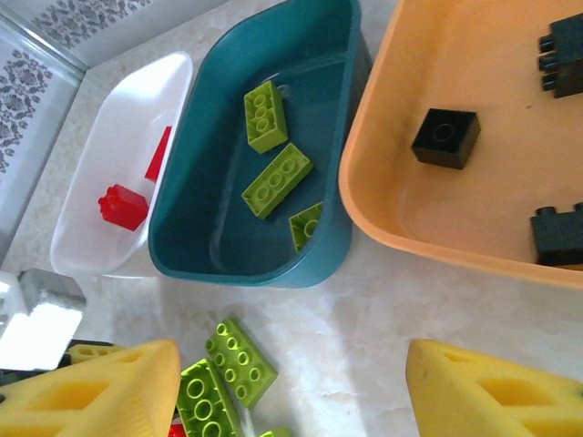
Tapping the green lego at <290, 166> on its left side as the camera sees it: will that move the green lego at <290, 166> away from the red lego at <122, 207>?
Yes
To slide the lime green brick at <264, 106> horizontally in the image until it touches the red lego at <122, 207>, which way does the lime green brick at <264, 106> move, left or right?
Left
